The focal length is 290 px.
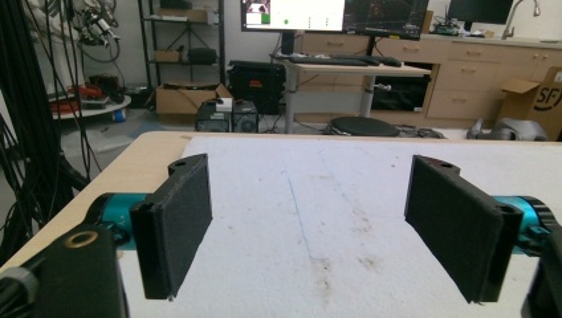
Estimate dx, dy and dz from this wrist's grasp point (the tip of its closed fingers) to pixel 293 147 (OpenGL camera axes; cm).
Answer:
(0.9, 2.4, -31.1)

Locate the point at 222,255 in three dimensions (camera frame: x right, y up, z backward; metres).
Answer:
(-0.045, -0.072, -0.217)

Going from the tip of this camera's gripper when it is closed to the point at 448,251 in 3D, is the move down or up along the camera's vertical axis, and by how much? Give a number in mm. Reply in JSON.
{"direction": "down", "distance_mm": 20}

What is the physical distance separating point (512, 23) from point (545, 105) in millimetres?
1024

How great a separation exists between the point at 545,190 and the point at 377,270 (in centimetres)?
28.4

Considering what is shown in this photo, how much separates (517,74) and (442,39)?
3.060 feet

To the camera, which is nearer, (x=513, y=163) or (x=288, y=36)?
(x=513, y=163)

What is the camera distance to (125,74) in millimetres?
2835

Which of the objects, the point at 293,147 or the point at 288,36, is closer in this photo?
the point at 293,147

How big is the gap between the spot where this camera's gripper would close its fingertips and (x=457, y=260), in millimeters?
56

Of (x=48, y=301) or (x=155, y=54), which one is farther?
(x=155, y=54)

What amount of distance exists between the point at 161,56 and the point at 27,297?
306.3 centimetres

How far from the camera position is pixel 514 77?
2.762 meters

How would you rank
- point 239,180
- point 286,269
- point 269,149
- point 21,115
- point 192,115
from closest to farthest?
point 286,269
point 239,180
point 269,149
point 21,115
point 192,115

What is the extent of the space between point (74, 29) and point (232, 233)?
2.686 m

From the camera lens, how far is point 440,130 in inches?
108.87

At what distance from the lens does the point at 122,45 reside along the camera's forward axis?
8.989 feet

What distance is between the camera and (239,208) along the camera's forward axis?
274mm

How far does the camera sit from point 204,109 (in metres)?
1.624

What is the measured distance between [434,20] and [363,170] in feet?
9.859

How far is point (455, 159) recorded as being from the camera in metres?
0.416

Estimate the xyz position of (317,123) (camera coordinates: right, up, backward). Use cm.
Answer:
(33.9, 33.0, -270.0)

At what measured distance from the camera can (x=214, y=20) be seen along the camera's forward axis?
2.696 meters

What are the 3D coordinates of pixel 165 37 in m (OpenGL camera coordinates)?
(-1.203, 1.257, -2.963)

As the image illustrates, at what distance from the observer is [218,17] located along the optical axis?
2.689 metres

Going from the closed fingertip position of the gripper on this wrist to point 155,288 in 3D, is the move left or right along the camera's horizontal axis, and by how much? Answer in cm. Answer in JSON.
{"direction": "left", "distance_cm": 4.1}

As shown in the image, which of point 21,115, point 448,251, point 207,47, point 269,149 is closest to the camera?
point 448,251
